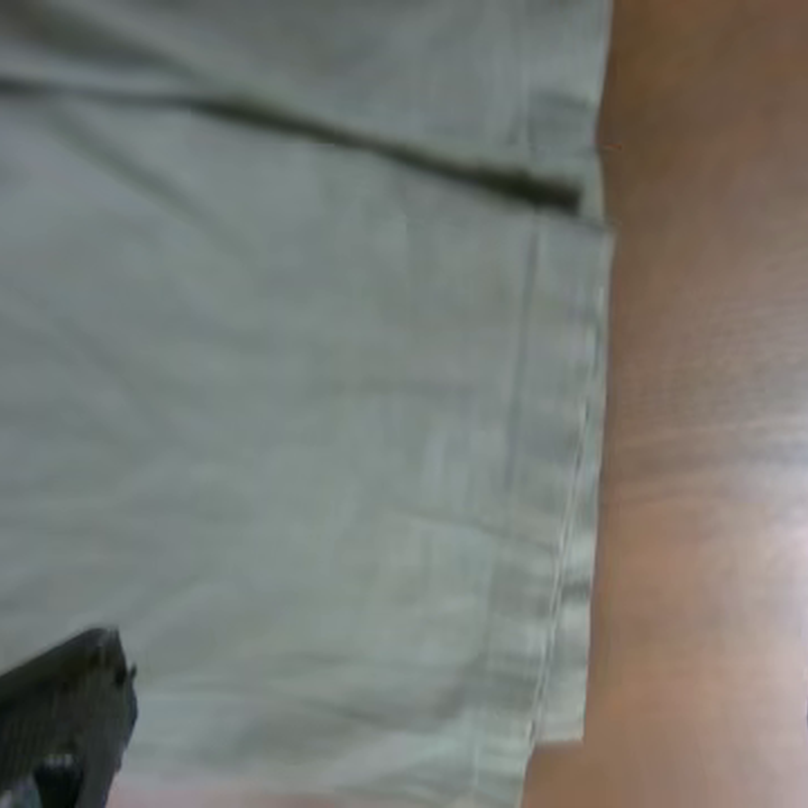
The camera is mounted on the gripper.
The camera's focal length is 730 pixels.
do i go right to grab the cloth at x=180, y=337? No
From the tips of the fingers, how far forward along the approach axis is the cloth at x=180, y=337? [cm] 14.6
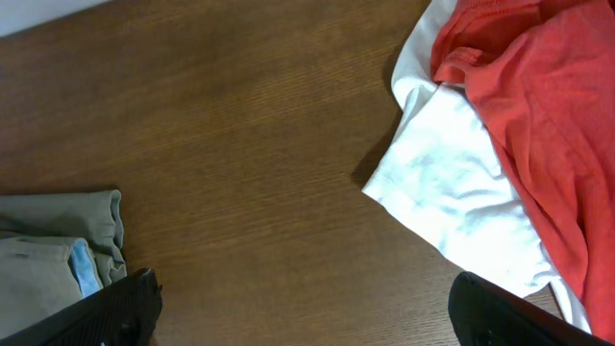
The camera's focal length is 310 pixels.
do i go right to grab the cloth at x=539, y=77? Yes
From the tips of the fingers, how far forward along the approach axis is the white garment at x=438, y=183? [cm] 13.9
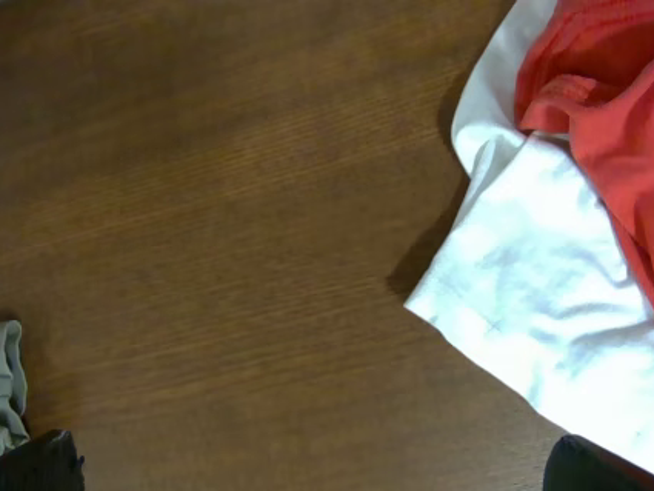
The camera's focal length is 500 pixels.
do i go right to grab the white garment at x=530, y=297? Yes
From the tips of the fingers, how far forward along the approach axis is the white garment at x=530, y=297? [cm] 13.8
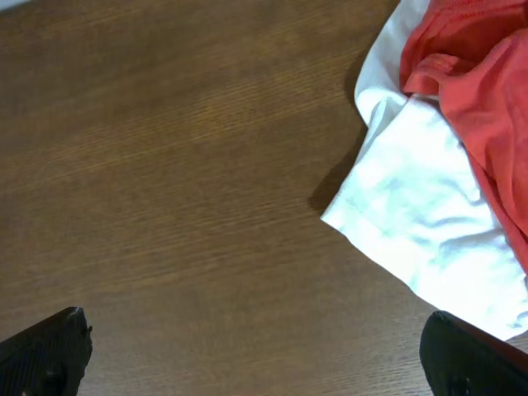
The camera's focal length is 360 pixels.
do i go right to grab the white garment at x=408, y=209? Yes
From the tips of the fingers, how far forward along the approach axis is the cloth at x=508, y=55? [cm] 15.0
